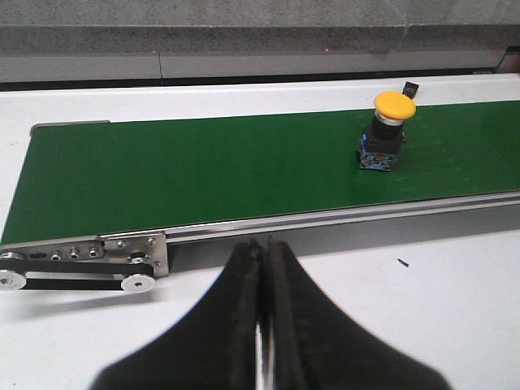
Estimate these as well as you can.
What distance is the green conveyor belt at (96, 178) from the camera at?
14.7 inches.

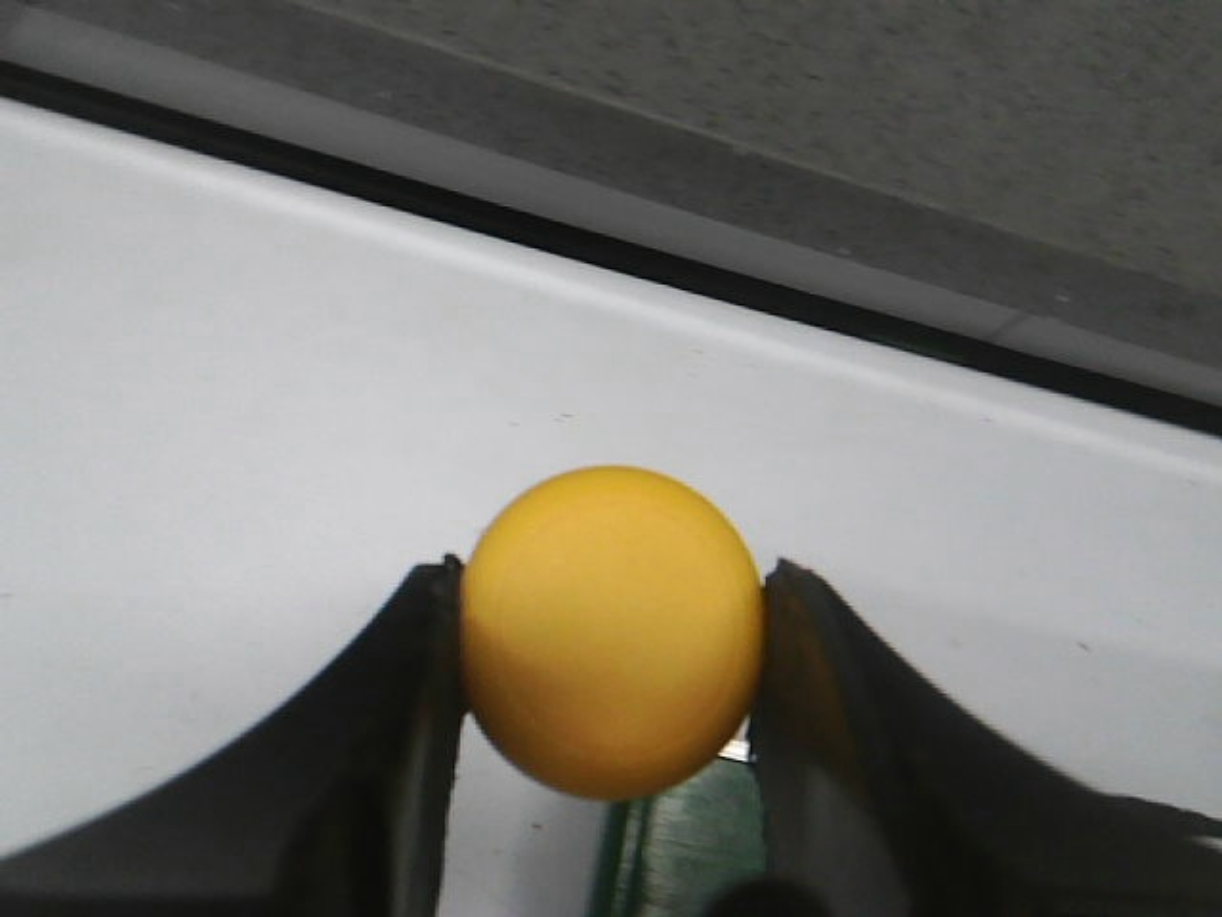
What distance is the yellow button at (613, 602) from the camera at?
4.3 inches.

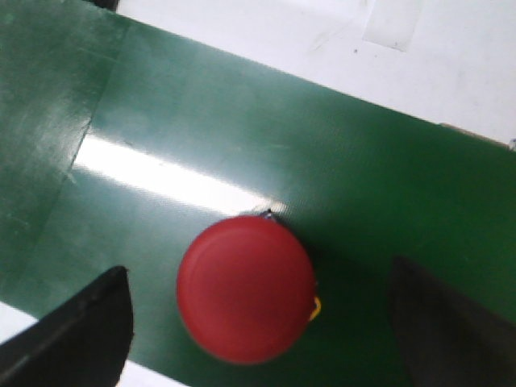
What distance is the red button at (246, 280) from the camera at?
4.8 inches.

